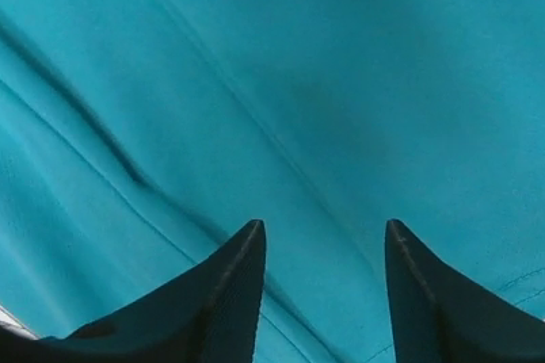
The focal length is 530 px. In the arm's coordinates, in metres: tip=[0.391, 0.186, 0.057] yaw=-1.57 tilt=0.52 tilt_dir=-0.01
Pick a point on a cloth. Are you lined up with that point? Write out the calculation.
Cloth: pixel (170, 37)
Going straight down, the gripper lands at: (324, 176)
Gap right in the image ~ -0.049 m
Gap up in the image ~ 0.049 m
Image right, in the arm's axes = (cos(yaw), sin(yaw)) = (cos(-1.57), sin(-1.57)) = (0.001, -1.000)
Image up, in the arm's axes = (-sin(yaw), cos(yaw)) = (1.000, 0.001)
Move = gap right * image right + gap up * image up = -0.049 * (0.001, -1.000) + 0.049 * (1.000, 0.001) = (0.049, 0.049) m
Target = tip + move = (0.391, 0.186) + (0.049, 0.049) = (0.440, 0.235) m
Length of the move = sqrt(0.049**2 + 0.049**2) = 0.069 m
Lined up (within 0.02 m)? 0.069 >= 0.02, so no
